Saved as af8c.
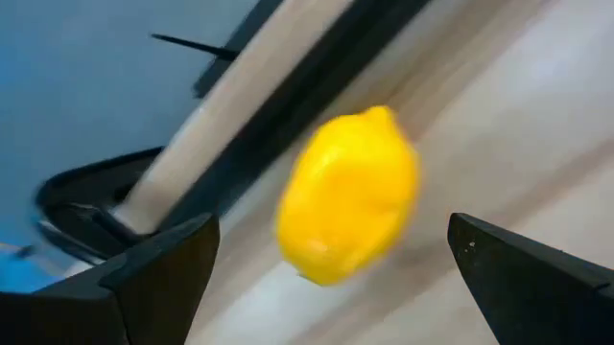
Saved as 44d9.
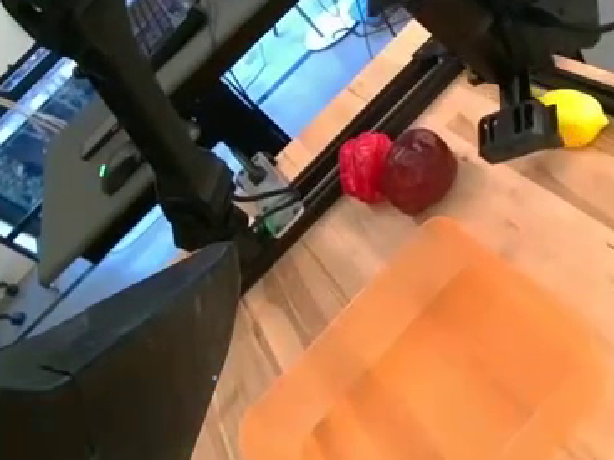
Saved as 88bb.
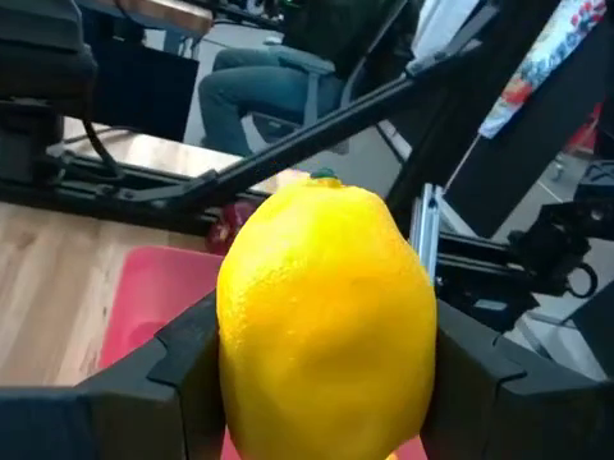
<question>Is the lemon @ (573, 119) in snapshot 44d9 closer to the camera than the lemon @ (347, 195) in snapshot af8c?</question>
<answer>nope</answer>
